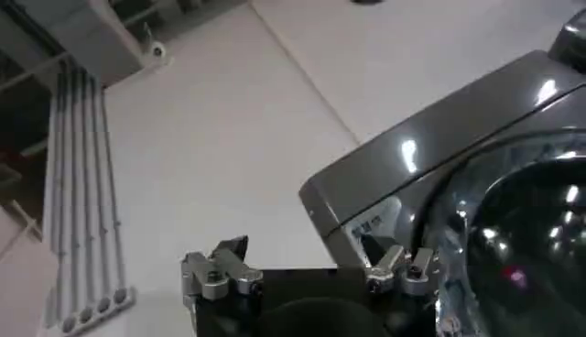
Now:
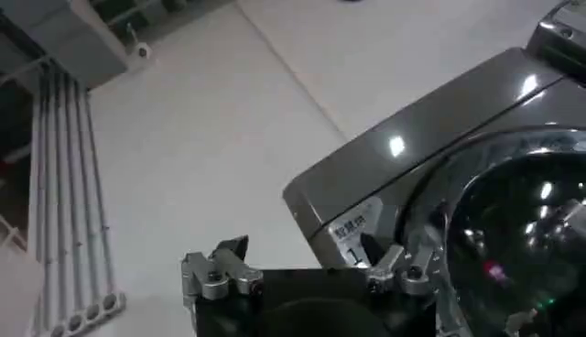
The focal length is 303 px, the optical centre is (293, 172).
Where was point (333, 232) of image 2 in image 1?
[350, 231]
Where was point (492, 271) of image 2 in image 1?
[513, 276]
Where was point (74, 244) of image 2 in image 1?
[87, 238]
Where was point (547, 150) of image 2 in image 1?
[573, 155]
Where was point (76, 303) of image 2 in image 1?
[88, 296]
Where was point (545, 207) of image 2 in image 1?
[570, 212]
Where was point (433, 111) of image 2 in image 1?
[452, 113]
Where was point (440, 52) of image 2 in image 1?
[456, 56]
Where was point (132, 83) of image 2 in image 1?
[147, 81]
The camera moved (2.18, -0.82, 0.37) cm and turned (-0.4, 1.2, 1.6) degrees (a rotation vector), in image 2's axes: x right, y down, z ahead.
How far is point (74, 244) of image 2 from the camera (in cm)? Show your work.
Match in image 1: (87, 238)
Lens distortion: small
With the camera's turn undone = (87, 238) rotated by (0.4, -1.2, -1.6) degrees = (80, 243)
Parallax in x = 80 − 74 = 6 px, too small to triangulate
Depth ≈ 132.0 cm
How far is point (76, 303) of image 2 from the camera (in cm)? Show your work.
Match in image 1: (88, 296)
Lens distortion: small
With the camera's turn undone = (88, 296) rotated by (0.4, -1.2, -1.6) degrees = (83, 301)
Parallax in x = 83 − 76 = 7 px, too small to triangulate
Depth ≈ 118.0 cm
